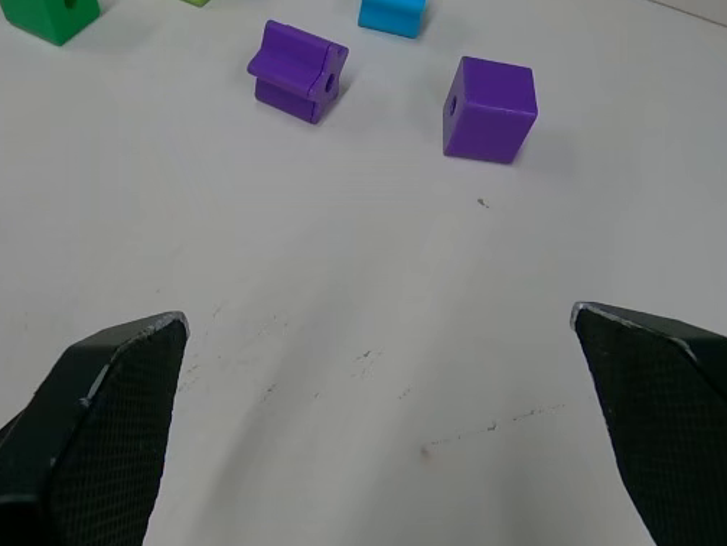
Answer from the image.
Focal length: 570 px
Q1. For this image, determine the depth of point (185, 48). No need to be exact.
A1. Around 25 centimetres

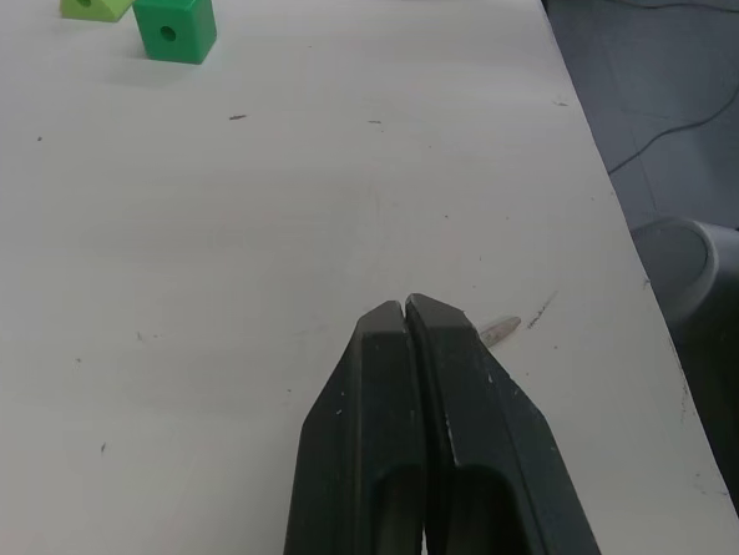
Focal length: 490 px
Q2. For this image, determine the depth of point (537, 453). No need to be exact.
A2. Around 6 centimetres

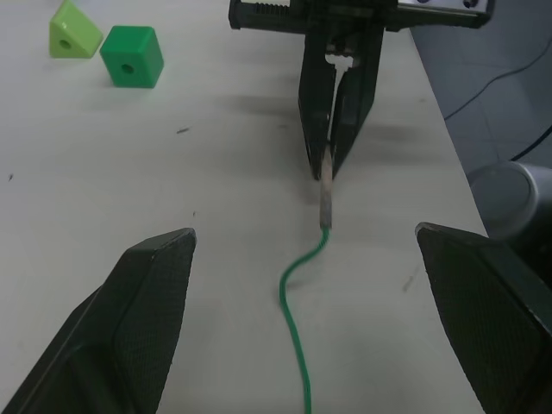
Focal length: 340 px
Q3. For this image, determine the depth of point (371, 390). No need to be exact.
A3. Around 13 centimetres

